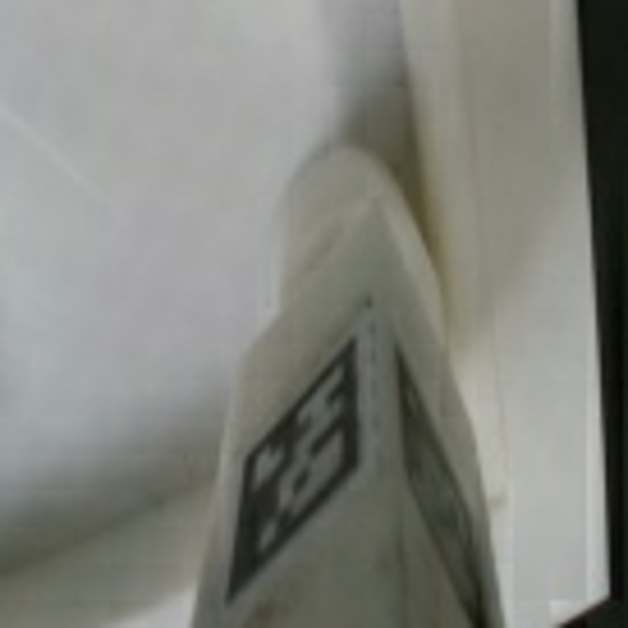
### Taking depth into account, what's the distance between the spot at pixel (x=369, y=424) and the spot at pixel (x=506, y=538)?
7.1 cm.

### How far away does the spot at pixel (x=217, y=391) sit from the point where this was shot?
16.6 cm.

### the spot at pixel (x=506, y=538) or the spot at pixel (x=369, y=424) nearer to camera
The spot at pixel (x=369, y=424).

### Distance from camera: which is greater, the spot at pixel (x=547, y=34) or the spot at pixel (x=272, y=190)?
The spot at pixel (x=272, y=190).

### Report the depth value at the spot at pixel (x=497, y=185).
13.4 cm.

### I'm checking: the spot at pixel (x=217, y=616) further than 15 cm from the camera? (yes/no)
No.

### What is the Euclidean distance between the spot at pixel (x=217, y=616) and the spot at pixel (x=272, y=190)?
7.8 cm.

